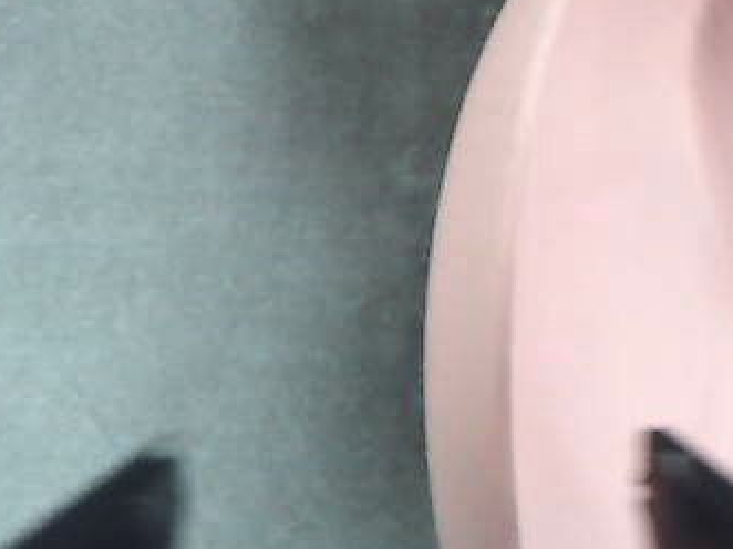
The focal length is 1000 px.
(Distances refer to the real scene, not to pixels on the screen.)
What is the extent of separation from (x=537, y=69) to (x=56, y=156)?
20.6cm

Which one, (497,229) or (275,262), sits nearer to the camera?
(497,229)

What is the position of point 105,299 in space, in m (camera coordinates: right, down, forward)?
(-0.077, 0.007, 0.302)

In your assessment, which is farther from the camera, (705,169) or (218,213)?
(218,213)

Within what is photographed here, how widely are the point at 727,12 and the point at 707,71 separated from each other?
15 millimetres

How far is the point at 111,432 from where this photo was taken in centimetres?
30.1

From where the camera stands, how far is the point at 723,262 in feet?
0.82

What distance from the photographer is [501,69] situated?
0.14 meters

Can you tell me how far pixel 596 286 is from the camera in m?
0.21

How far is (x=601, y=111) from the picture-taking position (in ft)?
0.70

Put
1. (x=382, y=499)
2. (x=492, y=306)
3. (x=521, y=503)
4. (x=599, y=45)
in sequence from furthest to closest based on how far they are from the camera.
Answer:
(x=382, y=499) > (x=599, y=45) > (x=521, y=503) > (x=492, y=306)

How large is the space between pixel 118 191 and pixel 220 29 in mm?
57

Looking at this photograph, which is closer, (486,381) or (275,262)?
(486,381)

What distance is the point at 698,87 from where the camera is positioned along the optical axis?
0.24 meters

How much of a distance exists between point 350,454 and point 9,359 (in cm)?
10.4

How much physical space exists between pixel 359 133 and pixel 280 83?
0.093 ft

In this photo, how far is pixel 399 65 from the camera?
0.975 ft

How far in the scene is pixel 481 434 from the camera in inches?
5.17

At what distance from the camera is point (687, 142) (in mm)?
240

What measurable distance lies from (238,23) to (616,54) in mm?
131

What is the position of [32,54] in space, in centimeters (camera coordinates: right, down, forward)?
(-10.0, -6.6, 30.5)

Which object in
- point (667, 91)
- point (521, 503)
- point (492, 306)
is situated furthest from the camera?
point (667, 91)

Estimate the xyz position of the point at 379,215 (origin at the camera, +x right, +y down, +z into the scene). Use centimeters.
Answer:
(0.4, -1.7, 29.6)
